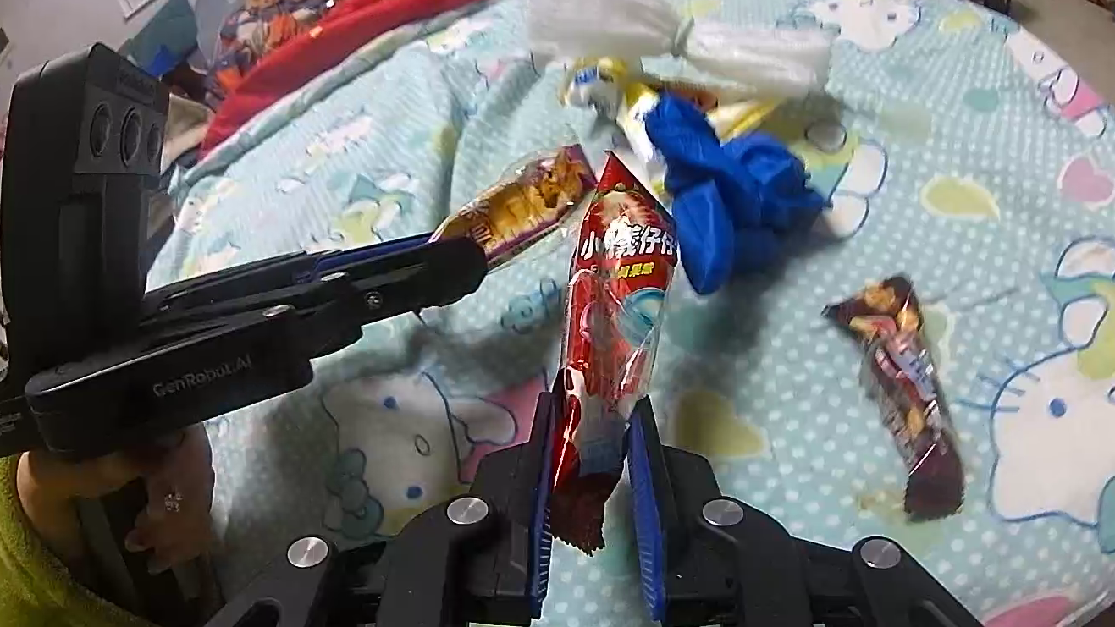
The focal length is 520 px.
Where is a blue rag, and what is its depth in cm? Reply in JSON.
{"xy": [741, 195], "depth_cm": 15.9}
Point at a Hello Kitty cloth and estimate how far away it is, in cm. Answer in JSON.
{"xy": [962, 154], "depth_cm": 17.6}
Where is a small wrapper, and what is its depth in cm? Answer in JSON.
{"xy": [882, 314], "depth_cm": 14.3}
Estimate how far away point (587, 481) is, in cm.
10.7
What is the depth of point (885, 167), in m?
0.19
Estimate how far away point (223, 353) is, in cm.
9.0
